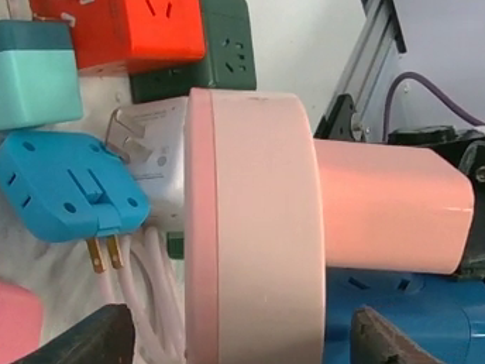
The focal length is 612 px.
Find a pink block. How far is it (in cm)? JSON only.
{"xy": [387, 205], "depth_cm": 15.9}
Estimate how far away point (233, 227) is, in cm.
13.7
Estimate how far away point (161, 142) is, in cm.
31.1
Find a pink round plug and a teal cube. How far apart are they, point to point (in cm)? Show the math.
Pink round plug: pixel (253, 274), depth ≈ 13.7 cm
Teal cube: pixel (25, 72), depth ≈ 26.2 cm
Offset in the image plane ≈ 12.9 cm
Depth offset = 26.2 - 13.7 = 12.5 cm
Straight-line distance = sqrt(offset in the image plane^2 + depth offset^2) = sqrt(12.9^2 + 12.5^2) = 18.0 cm
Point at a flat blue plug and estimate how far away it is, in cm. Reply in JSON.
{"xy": [68, 185], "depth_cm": 26.9}
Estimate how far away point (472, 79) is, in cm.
80.0
